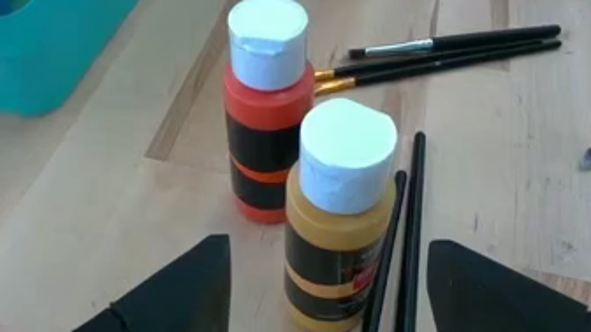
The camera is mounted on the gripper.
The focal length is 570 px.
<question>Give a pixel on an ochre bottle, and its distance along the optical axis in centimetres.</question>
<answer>(338, 213), 17.1 centimetres</answer>
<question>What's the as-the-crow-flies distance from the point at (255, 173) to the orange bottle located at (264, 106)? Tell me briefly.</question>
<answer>I get 3.8 centimetres.</answer>
